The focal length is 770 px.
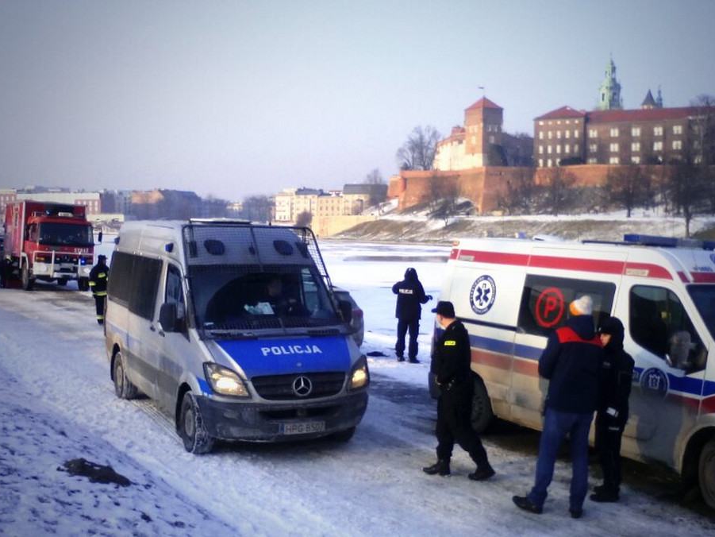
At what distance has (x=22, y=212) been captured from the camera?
101ft

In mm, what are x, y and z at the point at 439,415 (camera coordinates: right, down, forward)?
(840, 1511, 7838)

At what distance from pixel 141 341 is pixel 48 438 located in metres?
2.34

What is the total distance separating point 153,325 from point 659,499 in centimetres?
605

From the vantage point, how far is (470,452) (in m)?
7.72

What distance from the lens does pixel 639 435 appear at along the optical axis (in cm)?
761

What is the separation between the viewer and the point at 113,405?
10.7 m

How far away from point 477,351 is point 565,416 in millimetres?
3126

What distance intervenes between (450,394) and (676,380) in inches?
85.6

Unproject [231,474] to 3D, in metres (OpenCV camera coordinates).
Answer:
(-1.28, 2.09, 7.80)

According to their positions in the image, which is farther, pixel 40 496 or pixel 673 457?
pixel 673 457

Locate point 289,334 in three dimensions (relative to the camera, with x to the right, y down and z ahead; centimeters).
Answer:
(-77, 75, 865)

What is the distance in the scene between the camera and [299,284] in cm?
943

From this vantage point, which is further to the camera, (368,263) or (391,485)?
(368,263)

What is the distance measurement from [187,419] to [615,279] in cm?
490

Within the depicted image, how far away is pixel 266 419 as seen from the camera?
26.3 ft

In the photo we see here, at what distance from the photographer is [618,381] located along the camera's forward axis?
278 inches

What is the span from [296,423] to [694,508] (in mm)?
3968

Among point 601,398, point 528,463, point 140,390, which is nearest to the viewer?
point 601,398

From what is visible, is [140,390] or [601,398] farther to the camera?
[140,390]

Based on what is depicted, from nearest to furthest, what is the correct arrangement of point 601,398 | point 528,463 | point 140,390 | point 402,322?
point 601,398, point 528,463, point 140,390, point 402,322

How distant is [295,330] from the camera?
8.77 m

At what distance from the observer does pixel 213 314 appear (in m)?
8.71
